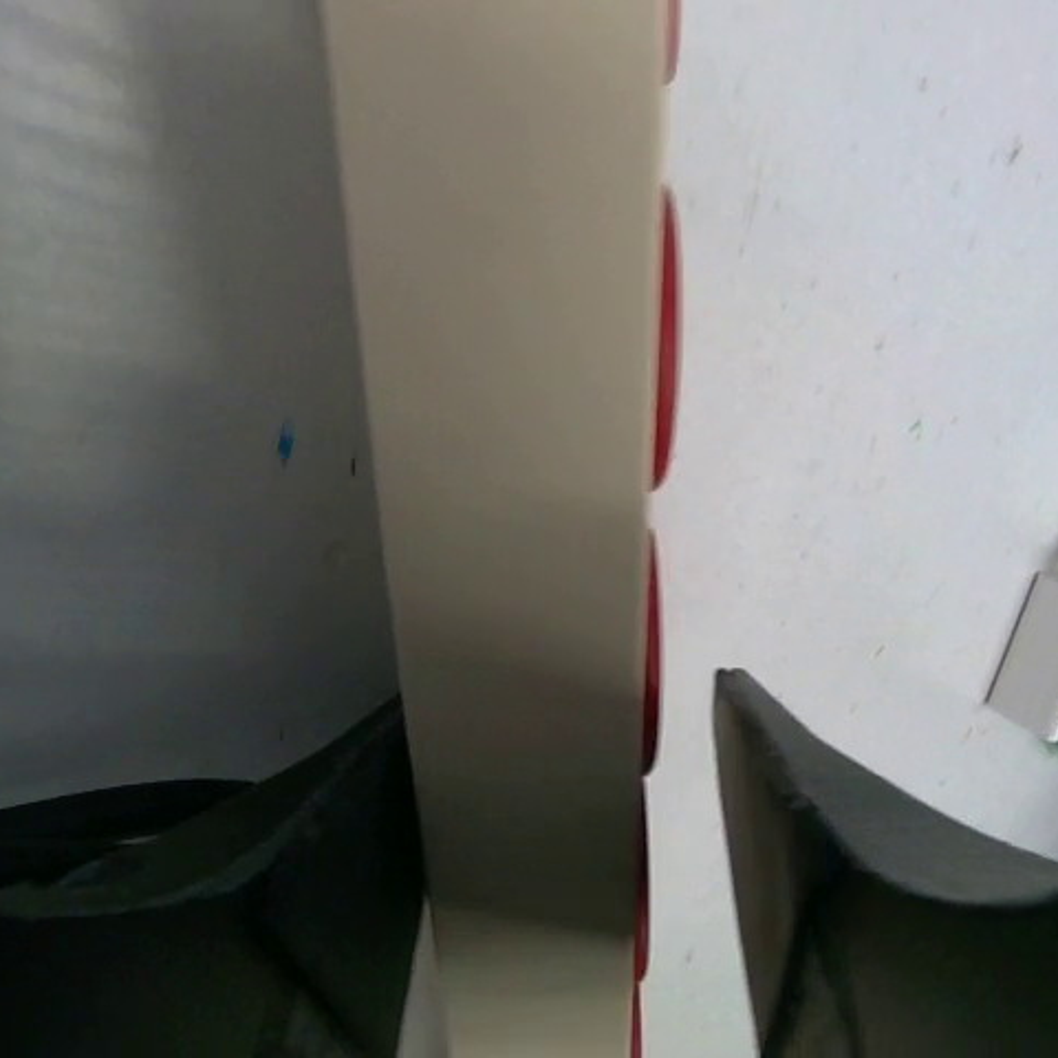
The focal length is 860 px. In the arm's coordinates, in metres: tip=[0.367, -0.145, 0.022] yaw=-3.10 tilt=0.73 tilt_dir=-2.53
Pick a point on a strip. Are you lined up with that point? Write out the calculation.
Strip: at (516, 441)
Going straight down, the gripper lands at: (535, 638)
Offset right in the picture ≈ -0.030 m
Offset up in the picture ≈ 0.059 m
Picture right, in the arm's axes = (cos(yaw), sin(yaw)) = (cos(-3.10), sin(-3.10)) = (-0.999, -0.042)
Picture up, in the arm's axes = (-sin(yaw), cos(yaw)) = (0.042, -0.999)
Move = offset right × picture right + offset up × picture up = -0.030 × (-0.999, -0.042) + 0.059 × (0.042, -0.999) = (0.032, -0.058) m
Target = tip + move = (0.367, -0.145) + (0.032, -0.058) = (0.399, -0.203) m
Distance to move = √(0.032² + (-0.058)²) = 0.066 m
Lined up (within 0.02 m)? 0.066 ≥ 0.02, so no
